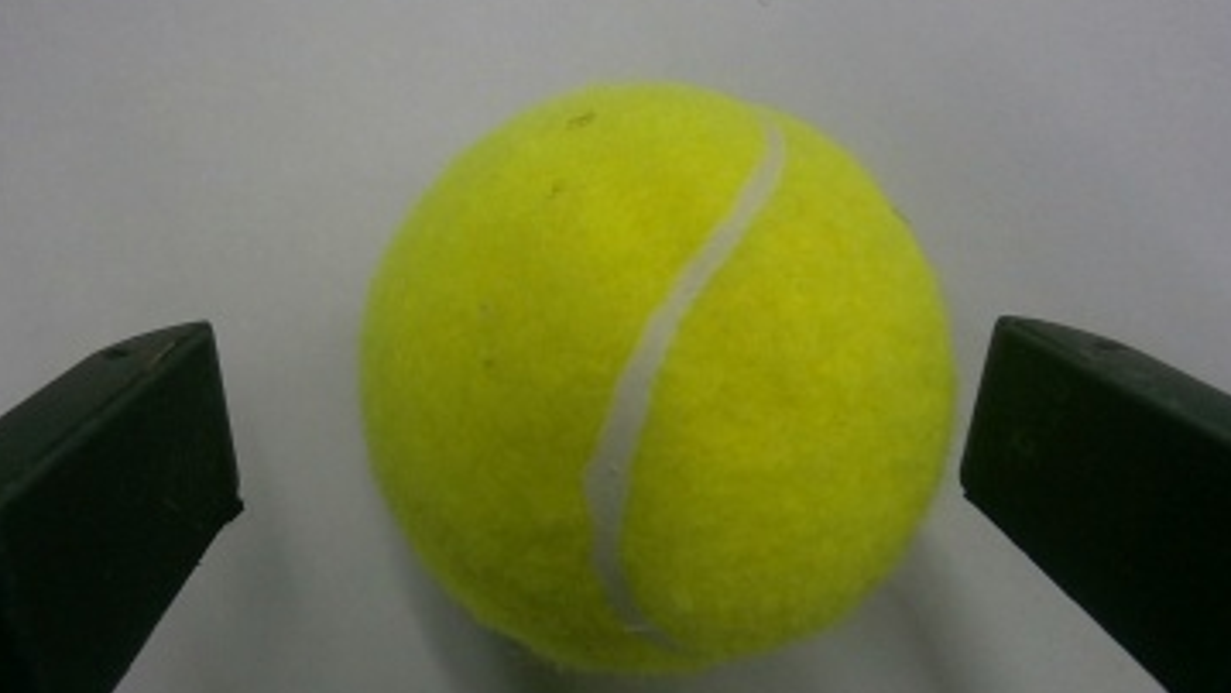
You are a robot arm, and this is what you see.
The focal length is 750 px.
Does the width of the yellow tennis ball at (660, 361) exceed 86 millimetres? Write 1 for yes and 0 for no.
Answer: 0
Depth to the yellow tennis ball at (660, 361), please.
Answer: 5.9 centimetres
